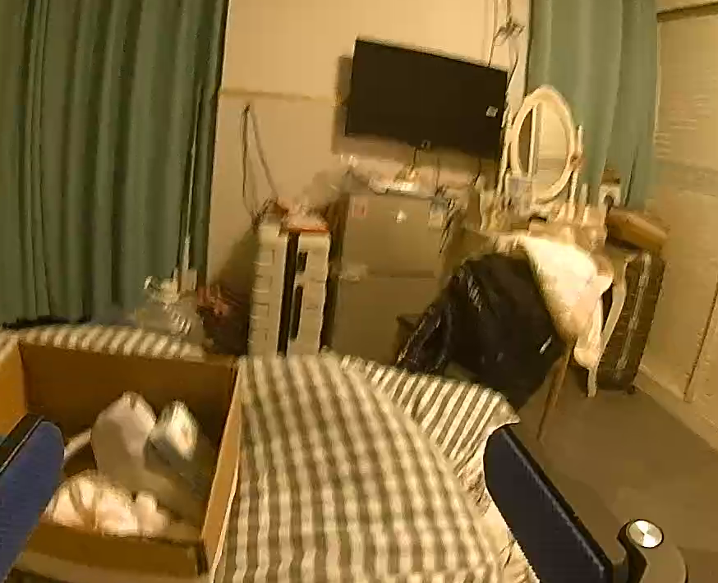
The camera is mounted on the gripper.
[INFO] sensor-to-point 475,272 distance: 4.3ft.
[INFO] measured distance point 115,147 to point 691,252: 9.1ft.
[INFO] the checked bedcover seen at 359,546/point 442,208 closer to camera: The checked bedcover seen at 359,546.
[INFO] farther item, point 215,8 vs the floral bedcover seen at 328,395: Not visible.
